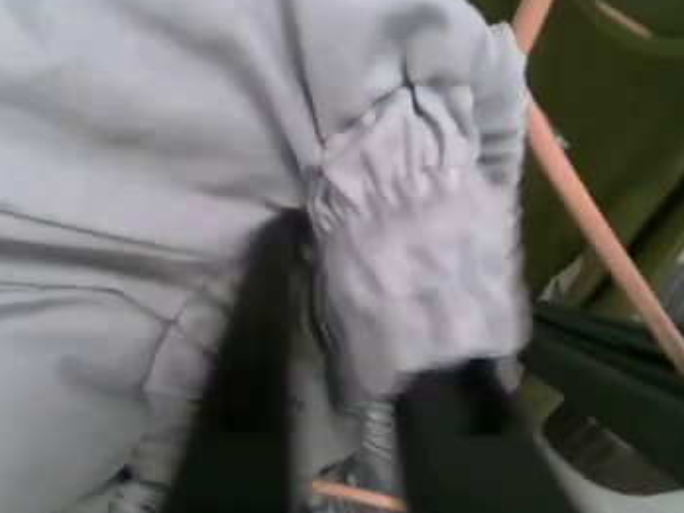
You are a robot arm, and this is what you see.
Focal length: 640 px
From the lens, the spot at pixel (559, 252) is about 0.736 m away.
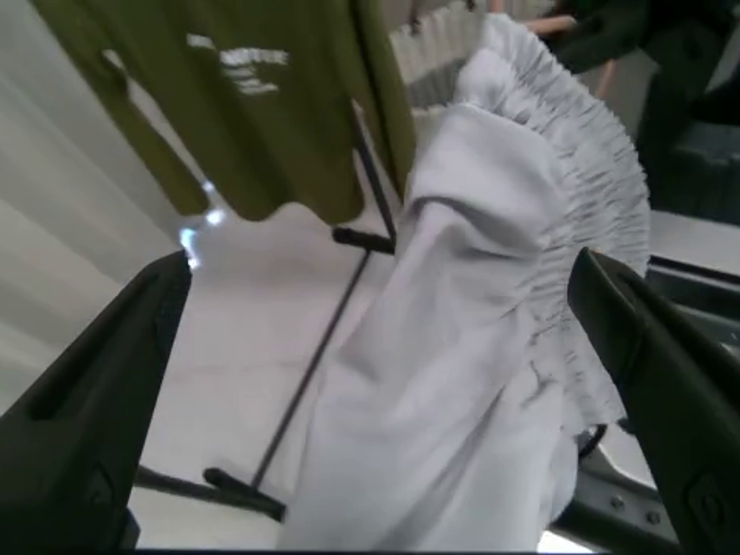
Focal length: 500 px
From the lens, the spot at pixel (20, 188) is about 1.088 m away.
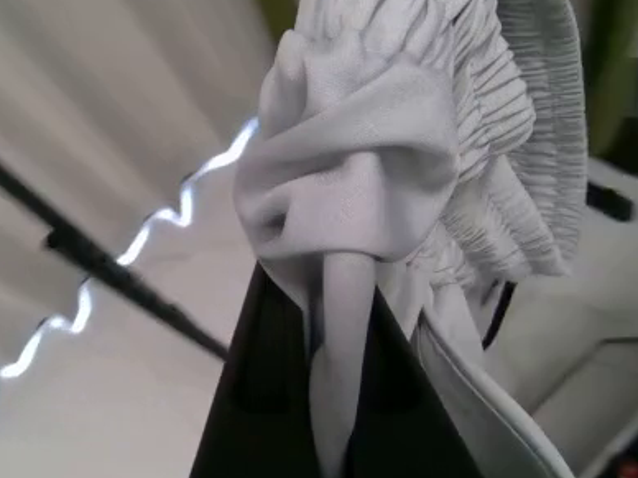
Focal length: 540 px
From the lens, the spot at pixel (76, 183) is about 1.257 m away.
